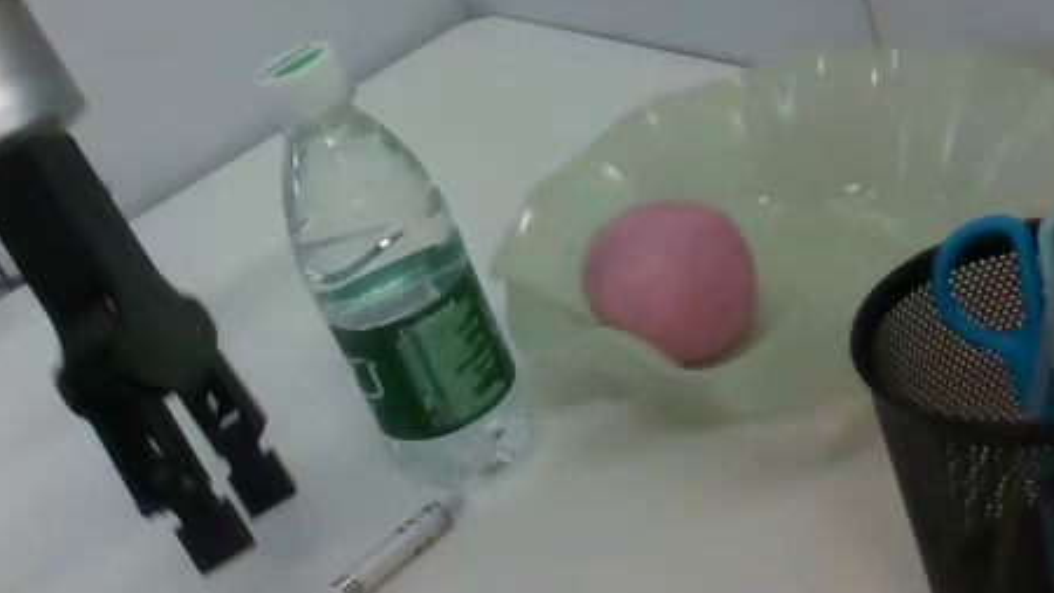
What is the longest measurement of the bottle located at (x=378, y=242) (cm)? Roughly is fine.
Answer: 18 cm.
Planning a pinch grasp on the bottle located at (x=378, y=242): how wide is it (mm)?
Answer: 56 mm.
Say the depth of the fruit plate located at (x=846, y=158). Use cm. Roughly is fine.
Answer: 59 cm.
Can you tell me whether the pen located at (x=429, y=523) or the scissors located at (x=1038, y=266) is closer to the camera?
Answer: The scissors.
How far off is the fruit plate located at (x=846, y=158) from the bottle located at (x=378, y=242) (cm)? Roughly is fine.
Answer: 22 cm.
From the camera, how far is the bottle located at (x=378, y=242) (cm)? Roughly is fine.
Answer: 50 cm.
